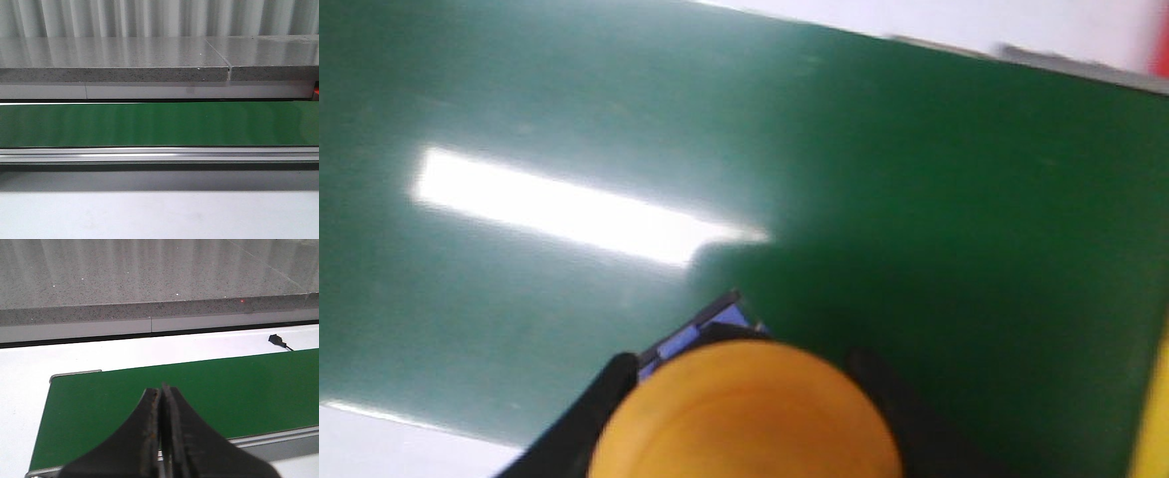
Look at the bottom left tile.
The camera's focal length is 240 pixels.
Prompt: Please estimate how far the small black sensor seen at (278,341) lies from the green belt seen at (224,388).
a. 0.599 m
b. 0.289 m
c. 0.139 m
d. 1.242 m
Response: b. 0.289 m

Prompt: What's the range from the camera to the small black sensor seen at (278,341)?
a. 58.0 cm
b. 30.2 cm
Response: a. 58.0 cm

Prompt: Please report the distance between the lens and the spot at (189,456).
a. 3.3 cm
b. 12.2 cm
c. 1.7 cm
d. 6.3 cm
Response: d. 6.3 cm

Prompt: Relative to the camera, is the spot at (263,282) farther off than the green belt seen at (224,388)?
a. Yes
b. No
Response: a. Yes

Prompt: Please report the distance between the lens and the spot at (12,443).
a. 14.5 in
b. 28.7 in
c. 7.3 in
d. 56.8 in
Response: a. 14.5 in

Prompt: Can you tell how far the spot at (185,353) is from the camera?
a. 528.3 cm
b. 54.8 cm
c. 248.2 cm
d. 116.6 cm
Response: b. 54.8 cm

